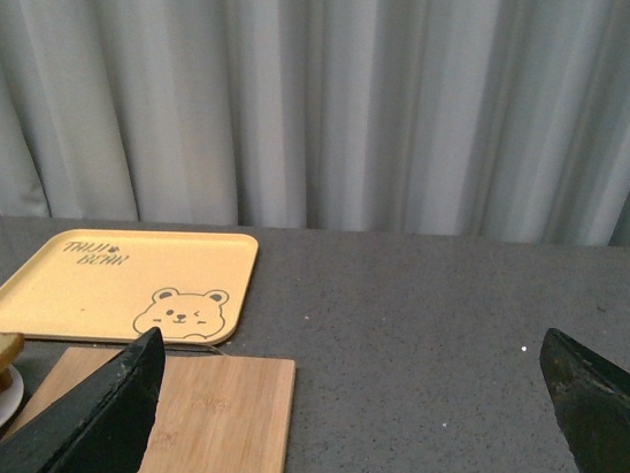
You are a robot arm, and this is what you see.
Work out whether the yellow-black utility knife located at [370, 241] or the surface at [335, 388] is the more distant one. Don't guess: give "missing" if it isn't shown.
missing
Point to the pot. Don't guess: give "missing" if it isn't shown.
missing
Give the pixel coordinates of the yellow bear tray. Don't guess: give "missing" if it isn't shown.
[110, 282]
